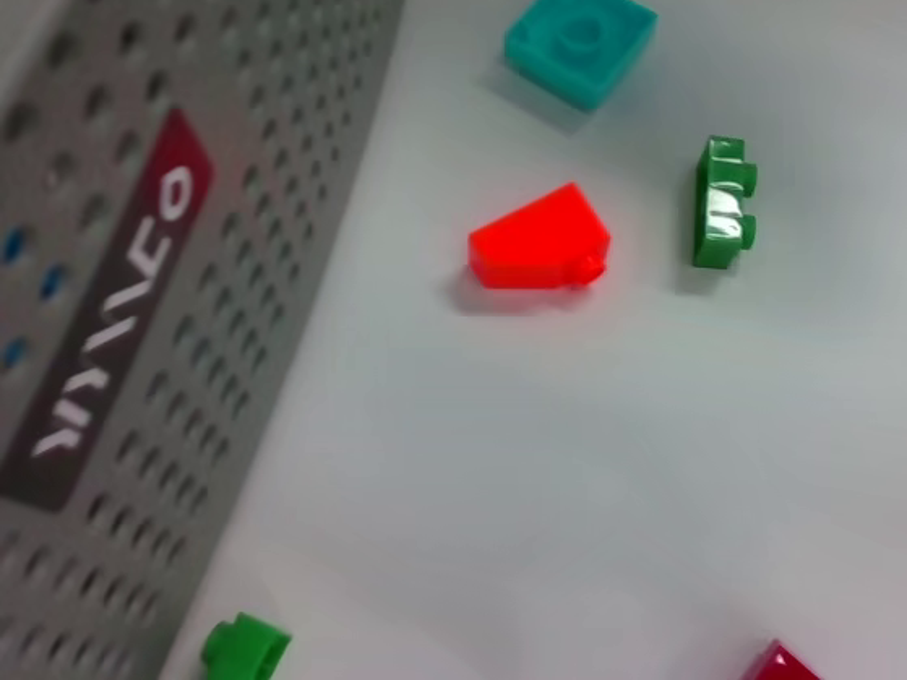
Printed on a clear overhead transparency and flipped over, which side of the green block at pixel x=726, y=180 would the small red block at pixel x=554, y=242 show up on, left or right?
right
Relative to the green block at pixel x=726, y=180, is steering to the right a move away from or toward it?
toward
